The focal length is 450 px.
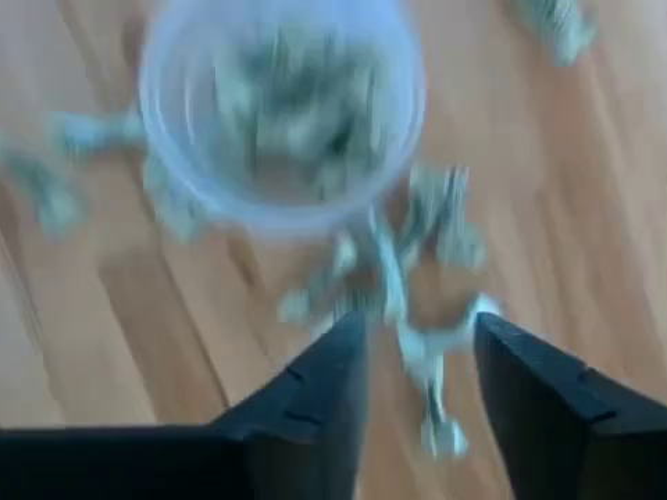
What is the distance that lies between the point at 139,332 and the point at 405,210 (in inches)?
6.67

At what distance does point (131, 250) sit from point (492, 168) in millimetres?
211

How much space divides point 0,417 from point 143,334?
0.326 ft

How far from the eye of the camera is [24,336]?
28.2 cm

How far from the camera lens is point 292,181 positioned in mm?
257

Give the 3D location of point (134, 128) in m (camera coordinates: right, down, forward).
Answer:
(-0.109, -0.067, 0.262)

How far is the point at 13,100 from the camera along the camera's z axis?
0.882 ft

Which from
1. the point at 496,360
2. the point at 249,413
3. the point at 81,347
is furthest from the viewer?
the point at 81,347

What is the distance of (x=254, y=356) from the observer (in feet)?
0.882

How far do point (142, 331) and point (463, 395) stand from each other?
19.1cm

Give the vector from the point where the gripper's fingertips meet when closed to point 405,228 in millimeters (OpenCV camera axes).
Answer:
(18, -31, 146)

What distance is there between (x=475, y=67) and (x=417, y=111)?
4.1cm

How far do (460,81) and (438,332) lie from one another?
143 mm

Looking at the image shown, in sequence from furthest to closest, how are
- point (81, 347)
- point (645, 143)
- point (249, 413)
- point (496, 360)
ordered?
point (81, 347), point (645, 143), point (496, 360), point (249, 413)

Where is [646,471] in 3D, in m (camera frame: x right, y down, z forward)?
(0.033, 0.024, 0.044)

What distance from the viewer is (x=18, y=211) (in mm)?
274

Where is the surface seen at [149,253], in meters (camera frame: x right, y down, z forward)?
(-0.104, 0.002, 0.269)

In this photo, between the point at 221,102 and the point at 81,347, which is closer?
the point at 221,102

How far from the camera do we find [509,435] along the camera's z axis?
0.267 ft

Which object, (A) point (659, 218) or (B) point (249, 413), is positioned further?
(A) point (659, 218)

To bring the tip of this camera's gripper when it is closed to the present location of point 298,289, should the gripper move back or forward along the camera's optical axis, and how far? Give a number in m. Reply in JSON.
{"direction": "forward", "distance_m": 0.155}

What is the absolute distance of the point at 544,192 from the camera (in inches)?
9.61

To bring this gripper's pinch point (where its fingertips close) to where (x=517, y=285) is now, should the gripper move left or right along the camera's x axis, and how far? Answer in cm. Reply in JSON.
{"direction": "right", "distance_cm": 8.3}

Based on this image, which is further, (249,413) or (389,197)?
(389,197)

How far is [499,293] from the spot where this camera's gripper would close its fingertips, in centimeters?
16.2

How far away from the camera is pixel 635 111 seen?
23.5 cm

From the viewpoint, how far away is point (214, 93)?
0.257 m
